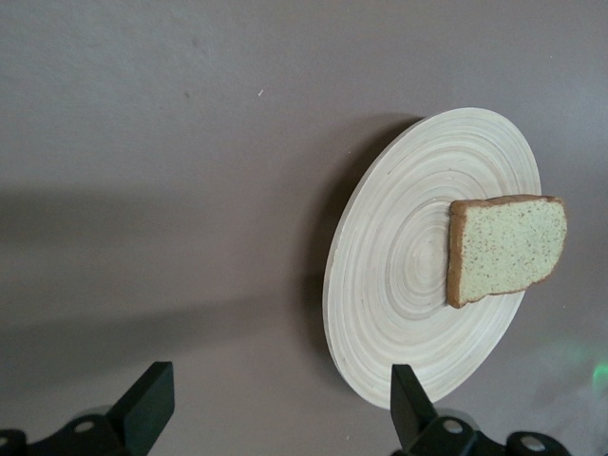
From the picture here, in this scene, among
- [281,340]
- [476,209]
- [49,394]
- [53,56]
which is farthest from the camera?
[476,209]

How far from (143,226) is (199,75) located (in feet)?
0.332

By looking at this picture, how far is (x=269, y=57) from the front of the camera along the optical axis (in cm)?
24.9

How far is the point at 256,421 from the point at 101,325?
162 mm

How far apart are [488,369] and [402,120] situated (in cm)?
39.7

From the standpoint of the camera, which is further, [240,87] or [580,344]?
[580,344]

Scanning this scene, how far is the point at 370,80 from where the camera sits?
0.977 ft

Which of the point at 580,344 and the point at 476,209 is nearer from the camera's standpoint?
the point at 476,209

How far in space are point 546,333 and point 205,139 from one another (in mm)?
630

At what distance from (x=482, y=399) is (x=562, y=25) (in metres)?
0.500

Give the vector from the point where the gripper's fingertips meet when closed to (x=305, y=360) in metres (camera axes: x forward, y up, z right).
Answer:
(0.170, -0.055, 0.009)

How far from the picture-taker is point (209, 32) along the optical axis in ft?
0.742

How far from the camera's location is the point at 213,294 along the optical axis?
27.0 centimetres

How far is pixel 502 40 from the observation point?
0.371m

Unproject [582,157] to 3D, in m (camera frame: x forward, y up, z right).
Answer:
(0.522, 0.107, 0.395)

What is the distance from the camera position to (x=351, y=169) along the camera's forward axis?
0.311 meters

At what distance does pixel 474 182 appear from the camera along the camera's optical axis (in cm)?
37.4

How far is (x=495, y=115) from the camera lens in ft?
1.085

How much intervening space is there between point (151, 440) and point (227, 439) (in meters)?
0.205

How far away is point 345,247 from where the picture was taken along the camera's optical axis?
280mm

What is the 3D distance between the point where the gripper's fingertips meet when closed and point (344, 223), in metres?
0.130

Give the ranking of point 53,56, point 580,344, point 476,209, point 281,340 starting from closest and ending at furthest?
point 53,56 < point 281,340 < point 476,209 < point 580,344

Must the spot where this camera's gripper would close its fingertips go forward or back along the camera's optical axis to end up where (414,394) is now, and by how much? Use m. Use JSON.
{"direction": "back", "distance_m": 0.041}

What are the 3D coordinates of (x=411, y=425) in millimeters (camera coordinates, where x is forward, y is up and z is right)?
(118, -62, 34)

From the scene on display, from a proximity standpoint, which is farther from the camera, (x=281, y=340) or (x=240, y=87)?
(x=281, y=340)

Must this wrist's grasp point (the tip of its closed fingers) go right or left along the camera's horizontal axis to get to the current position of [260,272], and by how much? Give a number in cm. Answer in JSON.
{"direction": "left", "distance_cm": 2.6}

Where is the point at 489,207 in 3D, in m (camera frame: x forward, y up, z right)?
(0.369, 0.025, 0.184)
